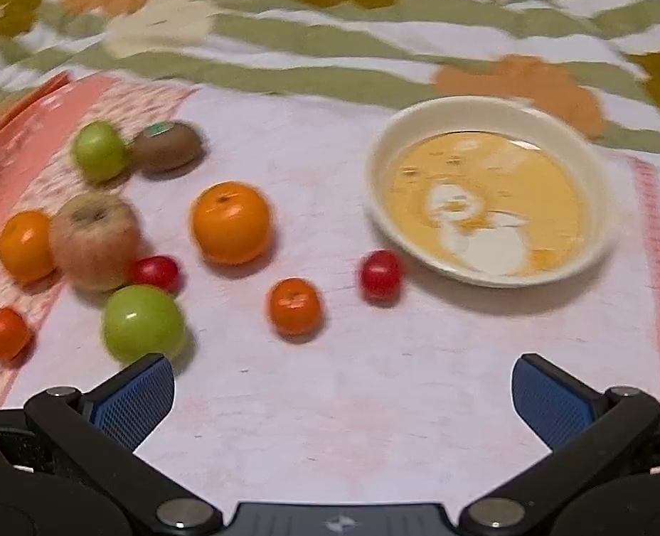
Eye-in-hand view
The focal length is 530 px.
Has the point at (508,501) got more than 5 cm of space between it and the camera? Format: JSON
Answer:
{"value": true}
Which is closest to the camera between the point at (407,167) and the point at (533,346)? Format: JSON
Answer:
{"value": "point at (533,346)"}
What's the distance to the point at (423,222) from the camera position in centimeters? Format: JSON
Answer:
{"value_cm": 39.2}
